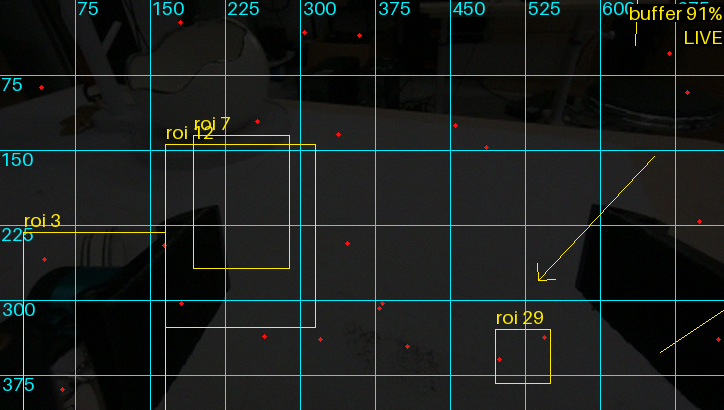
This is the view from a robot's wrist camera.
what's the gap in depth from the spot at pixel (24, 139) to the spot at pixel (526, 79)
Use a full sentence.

How much farther the spot at pixel (526, 79) is than the spot at pixel (24, 139) from the camera: 76.4 inches.

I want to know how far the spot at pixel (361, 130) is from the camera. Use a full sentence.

The distance from the camera to the spot at pixel (361, 130) is 16.1 inches.

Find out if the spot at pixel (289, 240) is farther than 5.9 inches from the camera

yes

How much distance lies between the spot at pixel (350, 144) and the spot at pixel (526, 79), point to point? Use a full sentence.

Taking depth into account, the spot at pixel (350, 144) and the spot at pixel (526, 79) are 93.7 inches apart.

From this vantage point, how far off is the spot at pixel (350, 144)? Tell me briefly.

The depth of the spot at pixel (350, 144) is 15.1 inches.

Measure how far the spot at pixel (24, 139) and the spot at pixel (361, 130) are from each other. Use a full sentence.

The straight-line distance between the spot at pixel (24, 139) and the spot at pixel (361, 130) is 15.7 inches.

